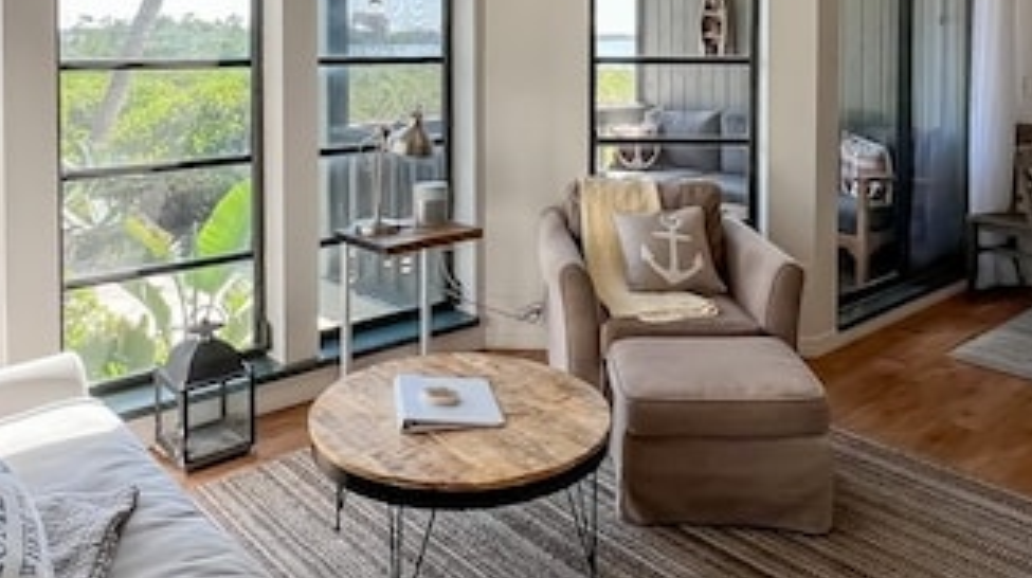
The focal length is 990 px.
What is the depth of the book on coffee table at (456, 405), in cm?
268.7
